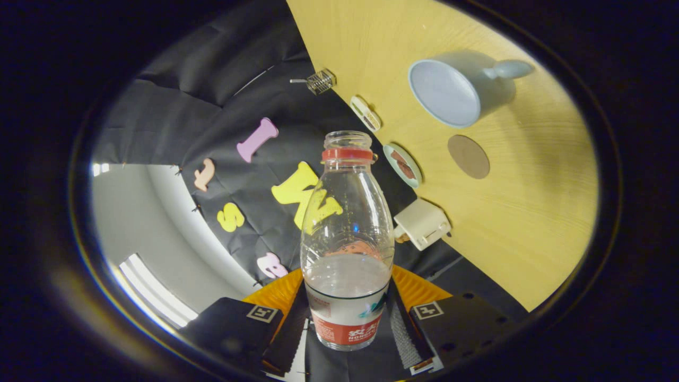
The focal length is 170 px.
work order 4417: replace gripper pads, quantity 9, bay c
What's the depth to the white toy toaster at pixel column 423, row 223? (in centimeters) 54.1cm or so.
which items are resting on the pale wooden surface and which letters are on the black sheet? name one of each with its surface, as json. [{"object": "light blue cup with a handle", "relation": "on", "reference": "pale wooden surface"}, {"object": "purple letter i", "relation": "on", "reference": "black sheet"}]
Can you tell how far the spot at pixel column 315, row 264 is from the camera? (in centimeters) The depth is 9.4cm.
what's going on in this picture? a gripper with orange and black fingers holds a clear bottle in front of a pale wooden surface and a black sheet with colourful letters and other small items around.
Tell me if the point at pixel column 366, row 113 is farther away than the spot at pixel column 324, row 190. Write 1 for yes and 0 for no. 1
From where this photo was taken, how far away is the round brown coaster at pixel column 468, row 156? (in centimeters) Around 24.8cm.
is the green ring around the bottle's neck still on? the ring around the bottle's neck is red, not green, and it's still on.
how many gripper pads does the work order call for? 9 gripper pads
